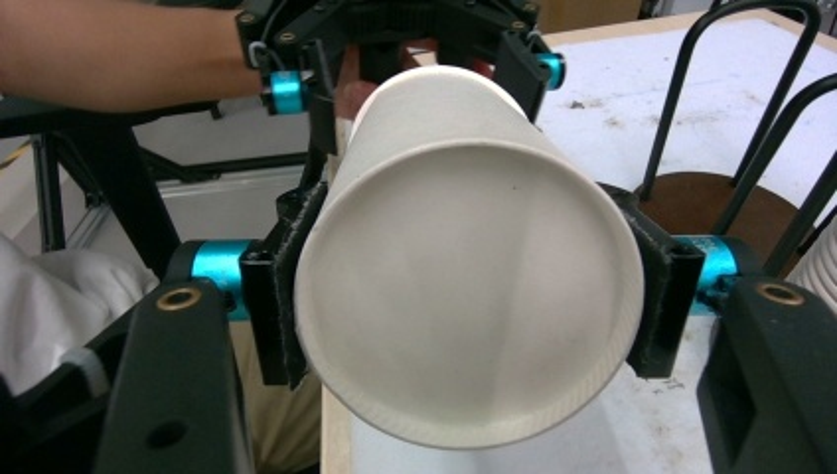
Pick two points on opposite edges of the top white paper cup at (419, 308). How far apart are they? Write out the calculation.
Actual size ≈ 5.7 cm
Opposite edges: (335, 392), (566, 162)
Size in pixels = √((566 − 335)² + (392 − 162)²) = 326 px
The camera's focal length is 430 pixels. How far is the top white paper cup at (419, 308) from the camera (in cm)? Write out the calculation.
Distance from the camera = focal length × actual size / size in pixels = 430 × 5.7 / 326 = 7.5 cm
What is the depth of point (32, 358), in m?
0.256
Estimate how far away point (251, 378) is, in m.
0.348
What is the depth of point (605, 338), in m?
0.078
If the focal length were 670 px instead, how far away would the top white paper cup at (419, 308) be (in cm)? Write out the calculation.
Distance from the camera = focal length × actual size / size in pixels = 670 × 5.7 / 326 = 11.7 cm
